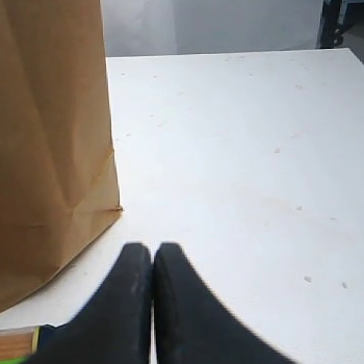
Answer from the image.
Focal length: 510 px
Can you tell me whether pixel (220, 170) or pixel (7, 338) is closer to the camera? Pixel (7, 338)
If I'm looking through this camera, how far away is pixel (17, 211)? 29.7 centimetres
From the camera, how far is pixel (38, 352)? 7.1 centimetres
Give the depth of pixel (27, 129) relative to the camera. 27.0 centimetres
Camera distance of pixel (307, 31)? 91.1 centimetres
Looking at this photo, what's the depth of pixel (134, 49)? 76.1 centimetres
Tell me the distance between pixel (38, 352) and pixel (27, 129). 21.5 centimetres
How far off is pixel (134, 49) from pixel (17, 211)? 51.2 centimetres
